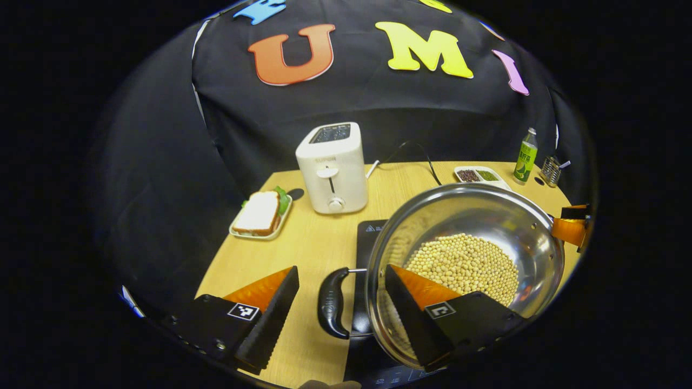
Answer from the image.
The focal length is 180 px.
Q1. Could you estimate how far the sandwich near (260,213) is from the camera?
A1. 32.5 centimeters

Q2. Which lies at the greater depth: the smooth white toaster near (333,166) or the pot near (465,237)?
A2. the smooth white toaster

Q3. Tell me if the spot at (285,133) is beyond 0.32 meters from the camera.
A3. yes

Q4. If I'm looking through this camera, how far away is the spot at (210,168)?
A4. 49.4 centimeters

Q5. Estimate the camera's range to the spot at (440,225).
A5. 20.5 centimeters

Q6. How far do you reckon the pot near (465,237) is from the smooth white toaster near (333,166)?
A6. 24.5 centimeters

